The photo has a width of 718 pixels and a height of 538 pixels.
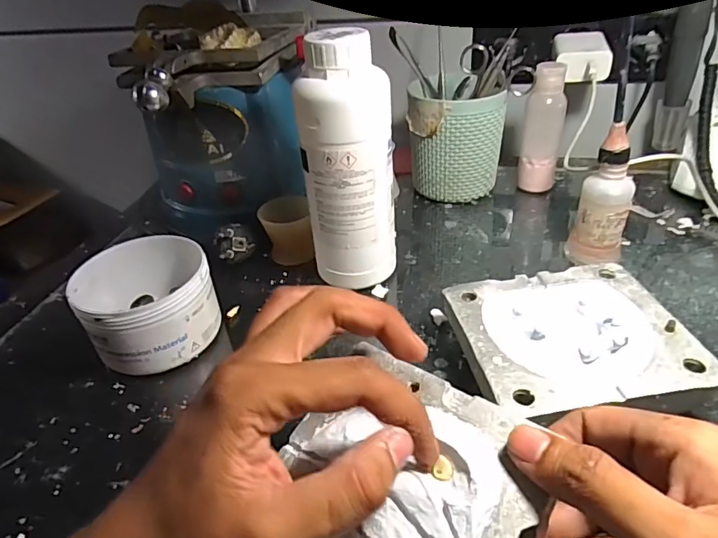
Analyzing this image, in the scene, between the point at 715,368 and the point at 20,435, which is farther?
the point at 20,435

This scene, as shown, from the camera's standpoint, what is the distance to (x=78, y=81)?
2.782 ft

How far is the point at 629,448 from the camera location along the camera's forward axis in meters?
0.194

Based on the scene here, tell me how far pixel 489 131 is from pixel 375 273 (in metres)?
0.193

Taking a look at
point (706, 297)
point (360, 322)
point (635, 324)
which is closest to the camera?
point (360, 322)

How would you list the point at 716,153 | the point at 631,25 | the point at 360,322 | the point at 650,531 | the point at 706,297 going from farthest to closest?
the point at 631,25, the point at 716,153, the point at 706,297, the point at 360,322, the point at 650,531

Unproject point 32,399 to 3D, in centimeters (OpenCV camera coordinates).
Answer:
(-22.4, 9.0, 34.0)

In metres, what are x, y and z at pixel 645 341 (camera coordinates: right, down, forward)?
(0.165, 0.042, 0.287)

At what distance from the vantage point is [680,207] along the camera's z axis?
48.2cm

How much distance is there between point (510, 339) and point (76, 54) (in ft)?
2.861

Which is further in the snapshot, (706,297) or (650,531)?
(706,297)

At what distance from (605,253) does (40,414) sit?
16.93 inches

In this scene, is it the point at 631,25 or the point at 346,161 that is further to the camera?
the point at 631,25

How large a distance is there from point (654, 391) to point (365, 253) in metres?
0.210

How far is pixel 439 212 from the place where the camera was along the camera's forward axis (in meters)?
0.508

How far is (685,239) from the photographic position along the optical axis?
43.9 cm

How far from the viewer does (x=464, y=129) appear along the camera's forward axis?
46.2 centimetres

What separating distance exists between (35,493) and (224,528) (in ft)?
0.623

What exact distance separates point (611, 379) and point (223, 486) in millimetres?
208

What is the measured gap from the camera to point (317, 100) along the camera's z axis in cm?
32.3

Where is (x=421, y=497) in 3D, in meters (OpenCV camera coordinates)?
(0.024, 0.090, 0.196)

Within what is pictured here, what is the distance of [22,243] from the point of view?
0.781 meters

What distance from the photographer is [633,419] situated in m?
0.195
